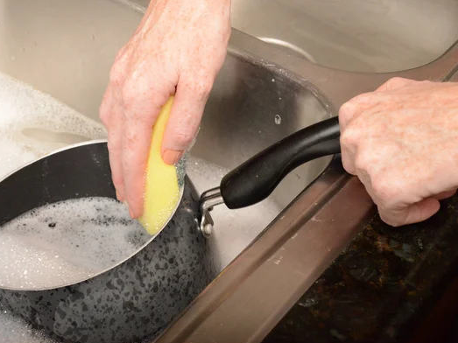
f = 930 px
| measured depth of the pot rim seen at (58, 286) (inches) | 23 |
| more remote of the surface at (309, 93) and the saucepan seen at (151, 256) | surface at (309, 93) |
| Euclidean distance the yellow sponge seen at (159, 180) to the pot rim seen at (58, 286) (inches) | 4 |
